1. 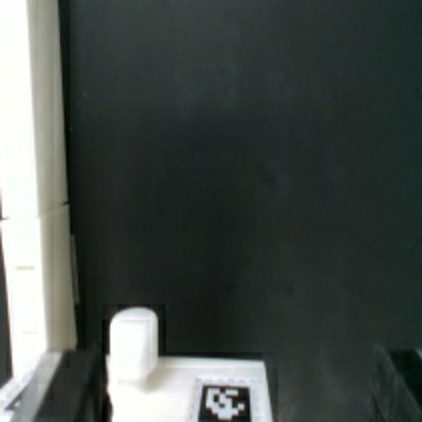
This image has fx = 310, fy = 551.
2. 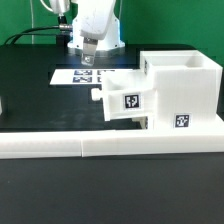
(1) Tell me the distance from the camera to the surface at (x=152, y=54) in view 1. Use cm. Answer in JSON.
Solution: {"result_cm": 18.5}
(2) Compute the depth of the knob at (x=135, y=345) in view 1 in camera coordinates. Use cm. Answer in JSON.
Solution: {"result_cm": 13.7}
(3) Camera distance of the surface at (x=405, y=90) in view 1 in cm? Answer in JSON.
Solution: {"result_cm": 17.5}
